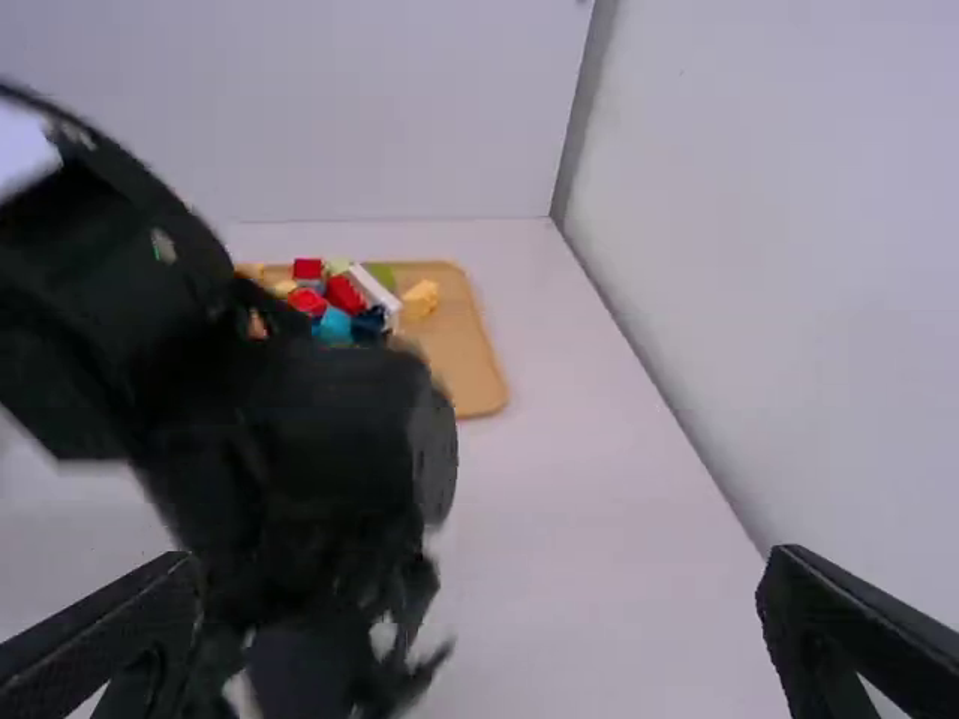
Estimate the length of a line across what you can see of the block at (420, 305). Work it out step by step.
Actual span ≈ 4.4 cm
Edge pixels: (420, 282), (420, 319)
Span in pixels = 319 - 282 = 37 px
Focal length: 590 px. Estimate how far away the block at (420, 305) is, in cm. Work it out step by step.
Distance = focal length * actual span / span in pixels = 590 * 4.4 / 37 = 70.2 cm
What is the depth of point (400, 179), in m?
0.83
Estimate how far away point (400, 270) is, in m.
0.76
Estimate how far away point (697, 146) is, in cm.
61.1
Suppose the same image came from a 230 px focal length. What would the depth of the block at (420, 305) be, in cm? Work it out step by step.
Distance = focal length * actual span / span in pixels = 230 * 4.4 / 37 = 27.4 cm
